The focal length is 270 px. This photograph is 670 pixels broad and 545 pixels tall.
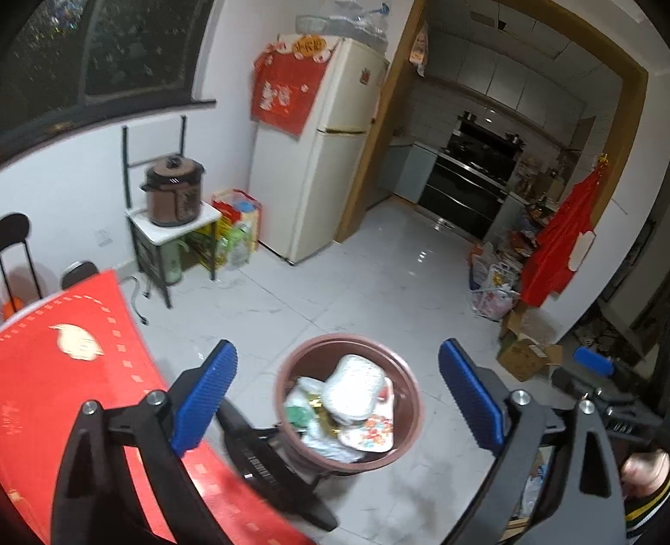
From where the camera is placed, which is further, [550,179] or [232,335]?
[550,179]

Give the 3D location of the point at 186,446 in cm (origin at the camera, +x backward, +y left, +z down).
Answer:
(-6.2, 4.8, 5.6)

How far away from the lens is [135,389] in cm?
26.7

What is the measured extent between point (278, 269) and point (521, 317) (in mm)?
1670

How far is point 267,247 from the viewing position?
175.7 cm

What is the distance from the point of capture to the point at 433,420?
42.66 inches

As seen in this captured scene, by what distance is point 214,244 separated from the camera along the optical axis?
129.5 centimetres

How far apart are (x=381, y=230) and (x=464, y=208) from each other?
1168 mm

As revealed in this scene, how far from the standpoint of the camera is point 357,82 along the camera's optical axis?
1.09m

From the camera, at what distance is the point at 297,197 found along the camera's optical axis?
141.6cm

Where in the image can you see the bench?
(58, 382)

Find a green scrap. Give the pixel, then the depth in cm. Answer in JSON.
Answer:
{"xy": [298, 415], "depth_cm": 40.2}

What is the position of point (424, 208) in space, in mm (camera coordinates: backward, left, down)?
(-2981, -1069, -757)

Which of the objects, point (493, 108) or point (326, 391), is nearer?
point (326, 391)

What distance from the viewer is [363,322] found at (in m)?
1.48

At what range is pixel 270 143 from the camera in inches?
53.10

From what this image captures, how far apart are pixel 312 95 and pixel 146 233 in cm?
99.7

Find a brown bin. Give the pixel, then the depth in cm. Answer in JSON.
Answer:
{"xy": [408, 374], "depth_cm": 45.7}

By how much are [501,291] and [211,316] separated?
1.90 metres

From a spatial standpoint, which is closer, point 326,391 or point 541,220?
point 326,391
